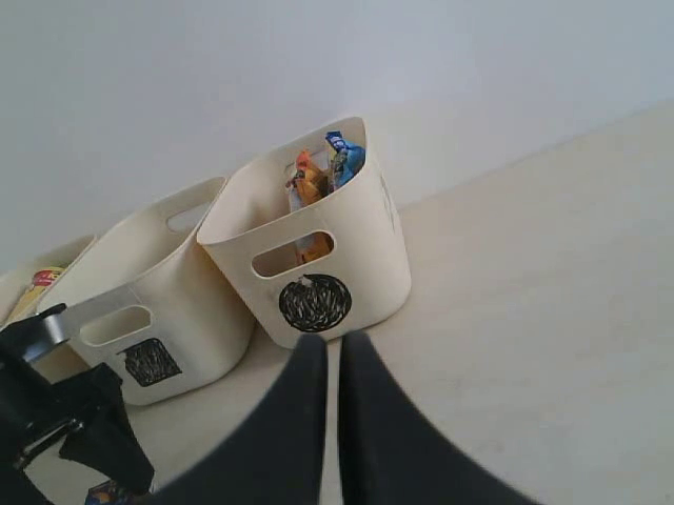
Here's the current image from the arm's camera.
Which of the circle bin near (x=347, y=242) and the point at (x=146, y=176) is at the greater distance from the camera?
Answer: point at (x=146, y=176)
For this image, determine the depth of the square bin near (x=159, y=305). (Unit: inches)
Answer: 18.9
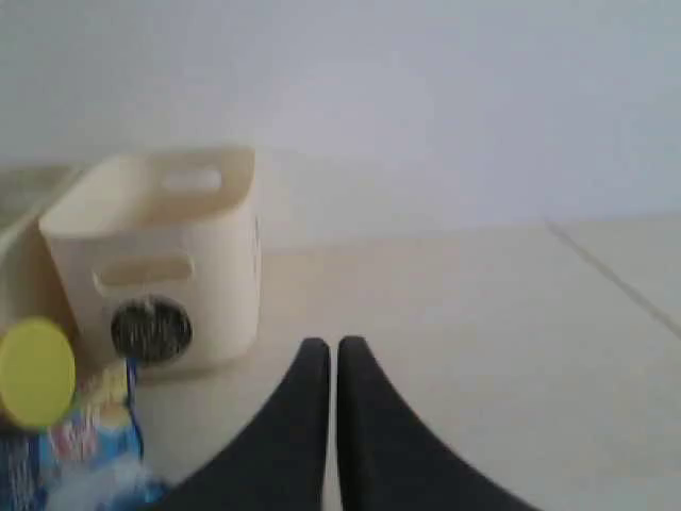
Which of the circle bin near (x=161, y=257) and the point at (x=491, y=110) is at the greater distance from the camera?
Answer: point at (x=491, y=110)
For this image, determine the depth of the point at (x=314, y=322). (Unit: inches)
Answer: 21.6
